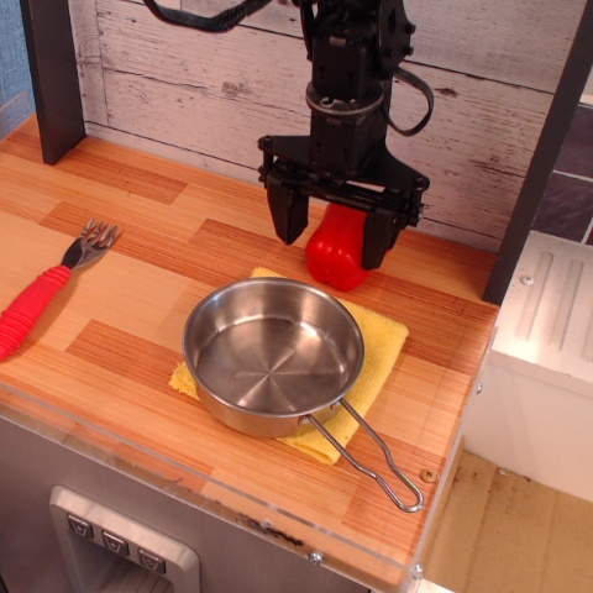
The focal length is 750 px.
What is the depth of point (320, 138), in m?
0.41
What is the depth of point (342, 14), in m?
0.38
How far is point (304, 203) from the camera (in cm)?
47.9
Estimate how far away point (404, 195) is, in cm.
42.2
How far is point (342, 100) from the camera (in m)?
0.39
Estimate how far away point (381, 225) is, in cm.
42.6
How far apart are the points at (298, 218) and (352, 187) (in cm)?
4.9
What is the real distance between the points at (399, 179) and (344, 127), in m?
0.04
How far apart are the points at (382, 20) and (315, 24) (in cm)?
4.5
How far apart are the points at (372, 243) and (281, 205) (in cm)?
6.0
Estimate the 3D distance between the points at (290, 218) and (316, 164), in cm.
4.9
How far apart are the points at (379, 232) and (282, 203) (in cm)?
6.2
